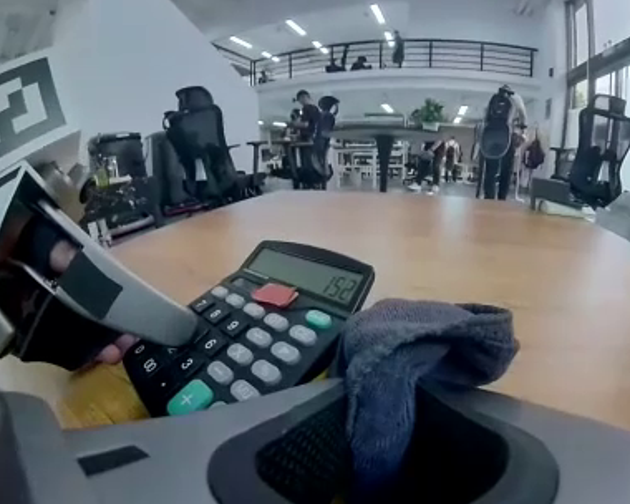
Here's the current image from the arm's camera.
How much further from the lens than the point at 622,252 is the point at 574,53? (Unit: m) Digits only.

1.983

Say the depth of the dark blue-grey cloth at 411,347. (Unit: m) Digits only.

0.077

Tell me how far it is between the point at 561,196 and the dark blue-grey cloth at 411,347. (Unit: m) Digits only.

0.721

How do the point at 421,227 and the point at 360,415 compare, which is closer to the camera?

point at 360,415

